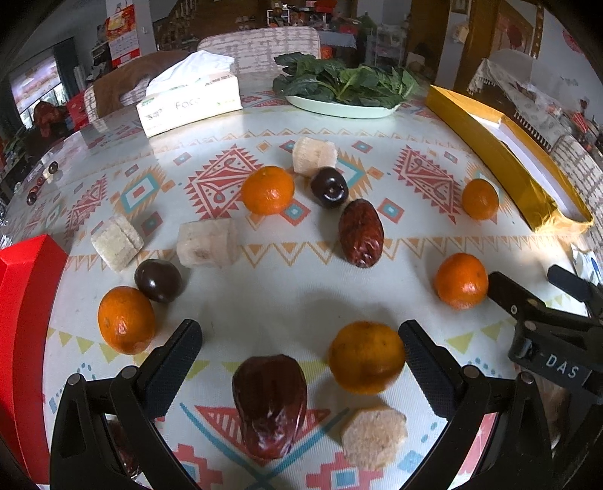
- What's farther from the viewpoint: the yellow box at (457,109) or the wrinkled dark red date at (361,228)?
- the yellow box
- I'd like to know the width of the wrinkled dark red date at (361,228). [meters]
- I'd say 0.025 m.
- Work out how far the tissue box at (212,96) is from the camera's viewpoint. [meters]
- Somewhere near 0.232 m.
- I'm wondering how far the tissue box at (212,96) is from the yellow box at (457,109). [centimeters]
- Somewhere around 34.8 cm.
